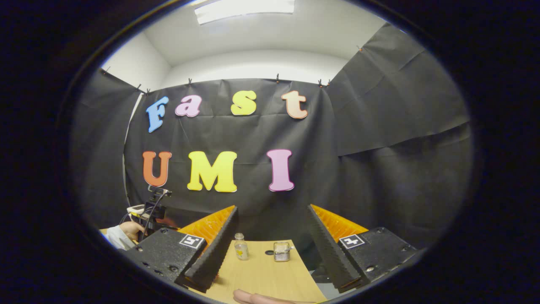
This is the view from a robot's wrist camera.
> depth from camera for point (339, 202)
about 0.822 m
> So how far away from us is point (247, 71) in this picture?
about 1.122 m
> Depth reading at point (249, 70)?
about 1.133 m
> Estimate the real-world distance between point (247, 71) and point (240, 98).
about 0.493 m
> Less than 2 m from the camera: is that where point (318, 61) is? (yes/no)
yes
